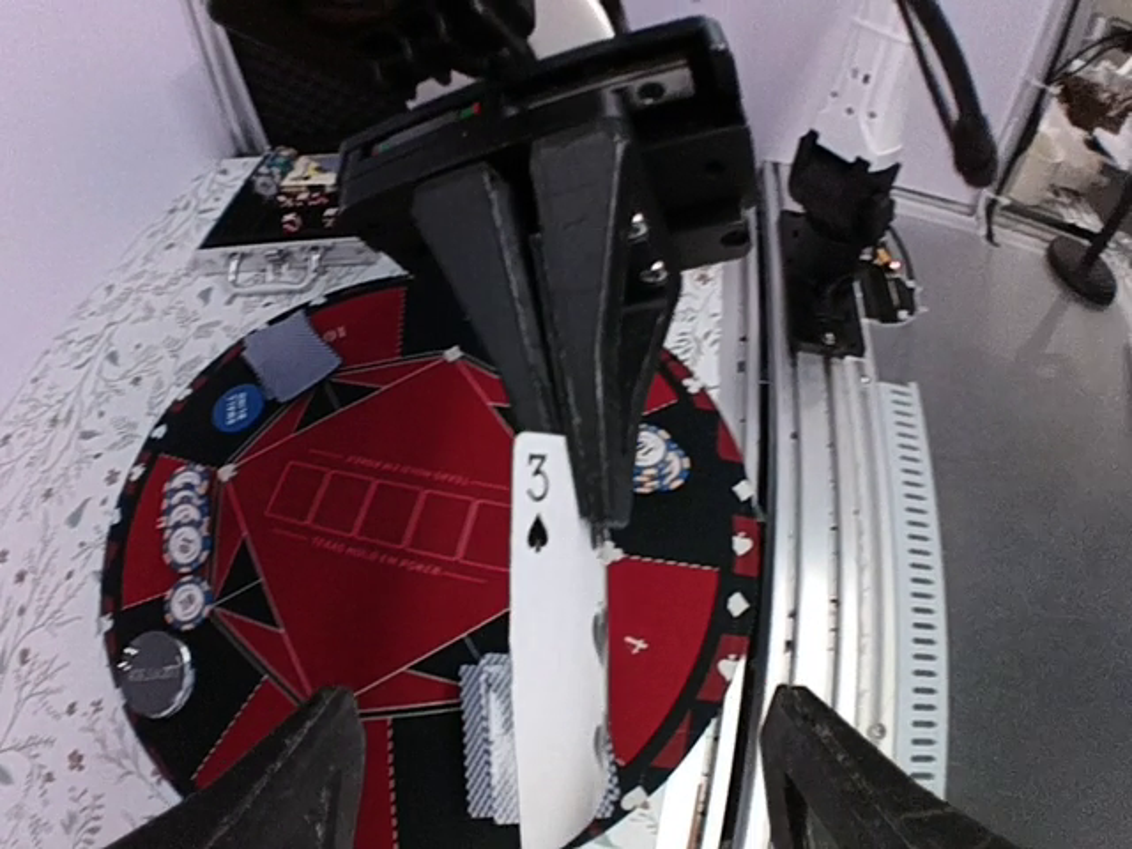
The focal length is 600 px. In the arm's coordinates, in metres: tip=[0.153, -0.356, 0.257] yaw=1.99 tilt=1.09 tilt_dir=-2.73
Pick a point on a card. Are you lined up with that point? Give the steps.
Card: pixel (559, 688)
Going straight down, the gripper lands at: (563, 729)
Error right in the picture ≈ 0.000 m
Error up in the picture ≈ 0.007 m
Picture right, in the arm's axes = (cos(yaw), sin(yaw)) = (cos(1.99), sin(1.99)) = (-0.407, 0.913)
Picture up, in the arm's axes = (-sin(yaw), cos(yaw)) = (-0.913, -0.407)
Move = error right * picture right + error up * picture up = 0.000 * (-0.407, 0.913) + 0.007 * (-0.913, -0.407) = (-0.006, -0.003) m
Goal = tip + move = (0.153, -0.356) + (-0.006, -0.003) = (0.147, -0.359) m
Length of the move = sqrt((-0.006)^2 + (-0.003)^2) = 0.007 m
Lined up (within 0.02 m)? 0.007 < 0.02, so yes
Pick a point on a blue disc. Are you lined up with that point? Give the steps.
Blue disc: pixel (237, 411)
Going straight down, the gripper lands at: (563, 729)
Error right in the picture ≈ -0.262 m
Error up in the picture ≈ 0.255 m
Picture right, in the arm's axes = (cos(yaw), sin(yaw)) = (cos(1.99), sin(1.99)) = (-0.407, 0.913)
Picture up, in the arm's axes = (-sin(yaw), cos(yaw)) = (-0.913, -0.407)
Move = error right * picture right + error up * picture up = -0.262 * (-0.407, 0.913) + 0.255 * (-0.913, -0.407) = (-0.126, -0.343) m
Goal = tip + move = (0.153, -0.356) + (-0.126, -0.343) = (0.027, -0.699) m
Length of the move = sqrt((-0.126)^2 + (-0.343)^2) = 0.365 m
Lined up (within 0.02 m)? 0.365 >= 0.02, so no
